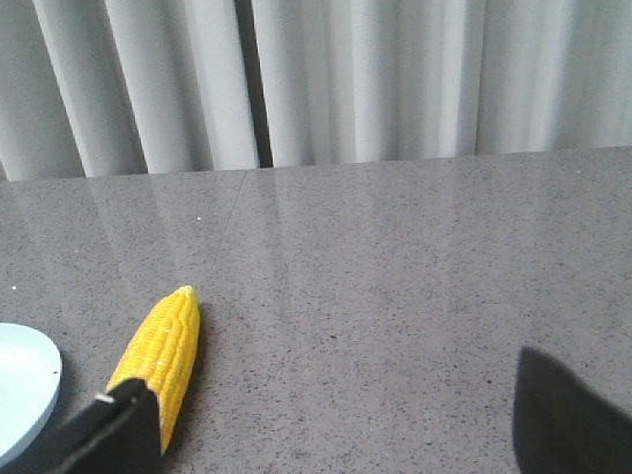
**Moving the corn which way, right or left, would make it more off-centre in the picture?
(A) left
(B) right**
(A)

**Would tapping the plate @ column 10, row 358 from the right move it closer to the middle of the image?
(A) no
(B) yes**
(A)

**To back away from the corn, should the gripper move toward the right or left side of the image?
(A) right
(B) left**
(A)

